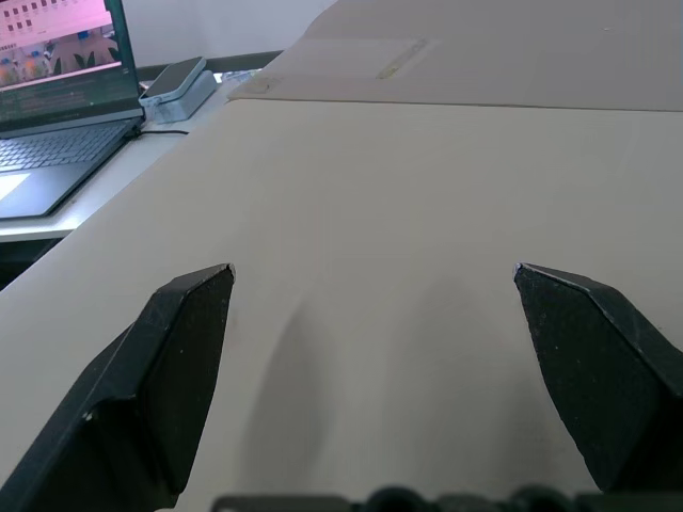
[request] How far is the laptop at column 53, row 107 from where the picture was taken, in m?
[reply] 0.692 metres.
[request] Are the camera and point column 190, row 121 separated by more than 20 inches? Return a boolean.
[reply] True
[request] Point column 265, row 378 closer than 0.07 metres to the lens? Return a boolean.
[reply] False
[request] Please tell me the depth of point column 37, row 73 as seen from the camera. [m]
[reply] 0.668 metres.
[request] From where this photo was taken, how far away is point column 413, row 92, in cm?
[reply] 23.3 centimetres.
